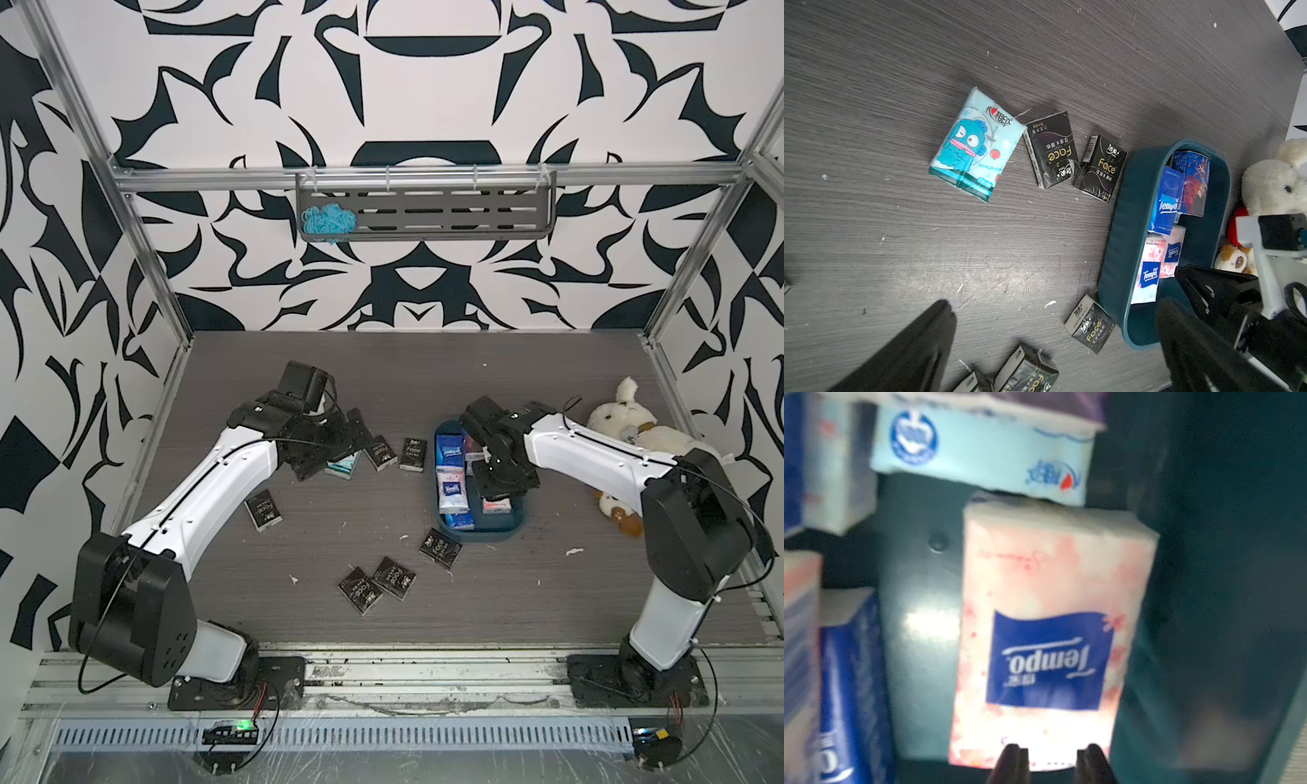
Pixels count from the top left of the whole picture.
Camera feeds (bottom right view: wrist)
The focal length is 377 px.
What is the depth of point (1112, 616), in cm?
9.7
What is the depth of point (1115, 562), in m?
0.092
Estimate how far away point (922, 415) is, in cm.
7.7
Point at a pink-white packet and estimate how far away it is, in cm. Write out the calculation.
Location: (1049, 626)
Endpoints: (961, 627), (1129, 649)
Size in pixels = sqrt((1129 - 961)**2 + (649 - 627)**2) = 169 px
True size ~ 4.4 cm
Depth = focal length * true size / size in pixels = 377 * 4.4 / 169 = 9.8 cm
